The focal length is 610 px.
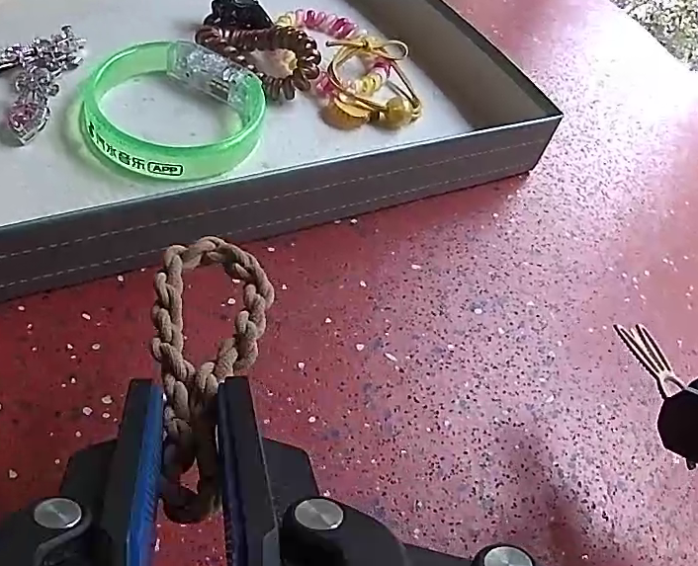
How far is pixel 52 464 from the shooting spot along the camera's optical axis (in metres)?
0.150

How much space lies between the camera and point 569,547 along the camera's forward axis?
185 millimetres

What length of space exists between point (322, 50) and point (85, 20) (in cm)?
12.5

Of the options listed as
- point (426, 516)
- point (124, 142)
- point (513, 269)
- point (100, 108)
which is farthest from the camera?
point (513, 269)

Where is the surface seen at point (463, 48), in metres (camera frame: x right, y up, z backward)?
(0.067, 0.123, -0.312)

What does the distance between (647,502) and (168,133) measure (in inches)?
9.48

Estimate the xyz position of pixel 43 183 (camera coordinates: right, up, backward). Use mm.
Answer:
(-111, 37, -202)

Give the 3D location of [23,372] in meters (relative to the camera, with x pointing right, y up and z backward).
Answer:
(-0.096, -0.029, -0.162)

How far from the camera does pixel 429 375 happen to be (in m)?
0.208

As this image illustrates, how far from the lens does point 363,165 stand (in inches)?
8.38

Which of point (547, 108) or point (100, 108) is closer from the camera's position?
point (100, 108)

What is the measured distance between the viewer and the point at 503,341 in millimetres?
228

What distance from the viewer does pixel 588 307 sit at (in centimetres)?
25.4

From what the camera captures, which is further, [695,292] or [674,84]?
[674,84]

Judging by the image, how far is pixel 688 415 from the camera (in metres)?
0.161

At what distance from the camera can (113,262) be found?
0.184 m

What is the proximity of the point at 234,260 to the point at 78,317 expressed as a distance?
0.066 m

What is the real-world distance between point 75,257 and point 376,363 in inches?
4.07

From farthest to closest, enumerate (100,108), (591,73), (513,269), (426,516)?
(591,73), (513,269), (100,108), (426,516)

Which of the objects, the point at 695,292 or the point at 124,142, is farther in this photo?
the point at 695,292

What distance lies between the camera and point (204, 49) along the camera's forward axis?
9.77 inches

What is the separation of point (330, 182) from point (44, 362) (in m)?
0.112

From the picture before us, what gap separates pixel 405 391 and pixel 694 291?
19.0 cm
